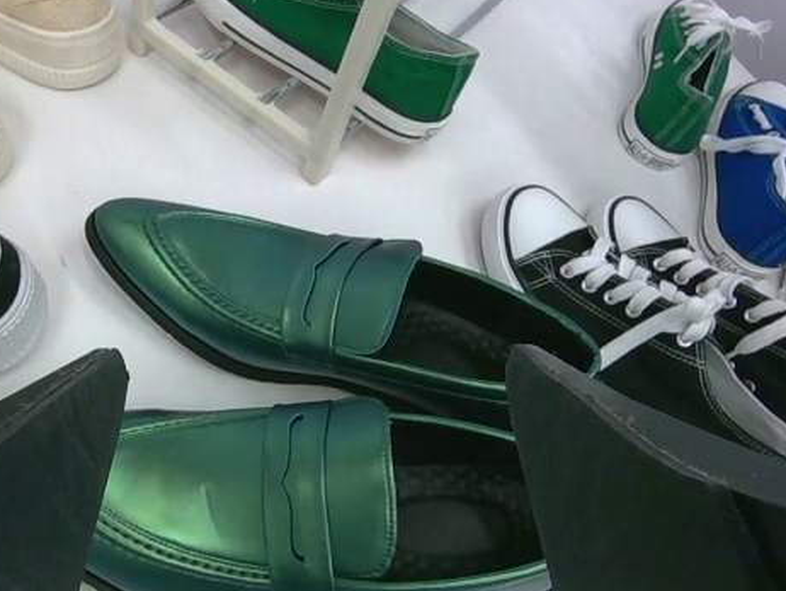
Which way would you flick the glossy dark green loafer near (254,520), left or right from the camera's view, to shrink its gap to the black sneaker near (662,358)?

right

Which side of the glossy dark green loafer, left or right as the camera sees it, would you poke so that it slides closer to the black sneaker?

left

